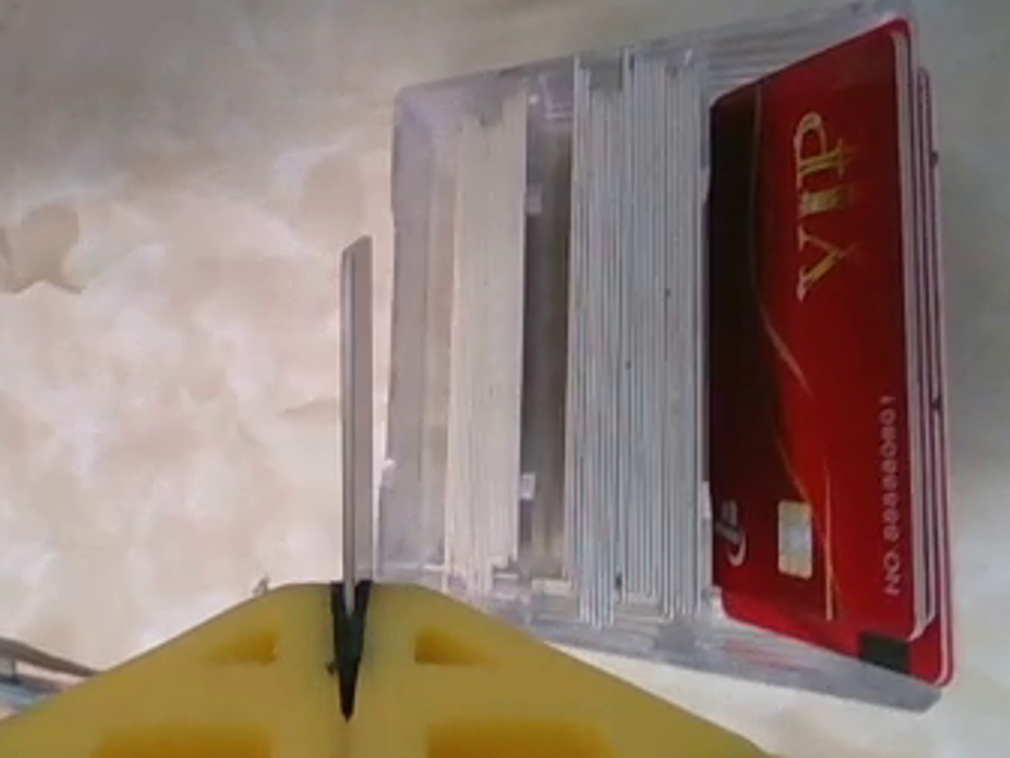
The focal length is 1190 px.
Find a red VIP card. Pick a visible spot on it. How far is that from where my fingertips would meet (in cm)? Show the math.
Where the fingertips would meet: at (354, 652), depth ~ 9.3 cm
Red VIP card: at (810, 389), depth ~ 17.3 cm
Forward = object depth - fingertip depth = 17.3 - 9.3 = 8.0 cm
Right of the fingertips ~ 6.8 cm
Down from the fingertips ~ -0.8 cm
Total distance = sqrt(forward**2 + right**2 + down**2) = sqrt(8.0**2 + 6.8**2 + (-0.8)**2) = 10.5 cm
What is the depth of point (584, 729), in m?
0.070
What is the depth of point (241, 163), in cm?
31.9
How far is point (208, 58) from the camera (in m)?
0.332
